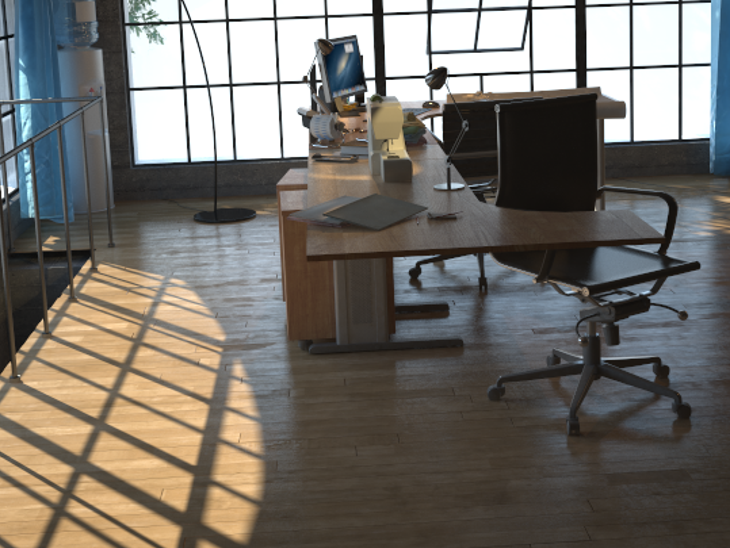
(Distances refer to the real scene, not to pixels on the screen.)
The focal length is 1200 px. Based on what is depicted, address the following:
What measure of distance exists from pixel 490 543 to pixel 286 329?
79.9 inches

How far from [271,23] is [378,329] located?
17.9 meters

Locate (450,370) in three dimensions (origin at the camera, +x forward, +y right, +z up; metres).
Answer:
(4.46, 0.31, -0.35)

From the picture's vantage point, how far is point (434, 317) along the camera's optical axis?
511 cm

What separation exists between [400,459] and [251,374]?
99cm

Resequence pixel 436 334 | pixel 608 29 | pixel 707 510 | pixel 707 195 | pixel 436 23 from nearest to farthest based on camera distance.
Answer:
pixel 707 510
pixel 436 334
pixel 707 195
pixel 608 29
pixel 436 23

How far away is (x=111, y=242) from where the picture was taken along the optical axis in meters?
6.64

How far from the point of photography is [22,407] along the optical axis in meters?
4.28

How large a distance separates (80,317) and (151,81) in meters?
18.6

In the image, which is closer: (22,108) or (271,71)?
(22,108)

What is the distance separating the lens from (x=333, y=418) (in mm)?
4049

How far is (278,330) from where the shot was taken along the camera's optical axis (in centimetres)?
502

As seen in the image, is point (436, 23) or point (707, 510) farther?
point (436, 23)

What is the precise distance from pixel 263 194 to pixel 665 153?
273 centimetres

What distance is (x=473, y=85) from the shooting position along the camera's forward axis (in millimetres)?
18887

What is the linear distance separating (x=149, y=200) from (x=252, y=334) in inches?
125

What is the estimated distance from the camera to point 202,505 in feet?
11.4

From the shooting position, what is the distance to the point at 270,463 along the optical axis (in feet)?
12.2

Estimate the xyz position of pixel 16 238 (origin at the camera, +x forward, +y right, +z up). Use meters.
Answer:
(6.95, -2.01, 0.21)

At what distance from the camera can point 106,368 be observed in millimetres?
4645

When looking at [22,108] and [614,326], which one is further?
[22,108]

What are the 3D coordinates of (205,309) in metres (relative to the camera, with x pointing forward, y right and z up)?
(5.38, -0.71, -0.15)

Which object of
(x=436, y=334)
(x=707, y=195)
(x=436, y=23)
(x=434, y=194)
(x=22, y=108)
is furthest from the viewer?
(x=436, y=23)
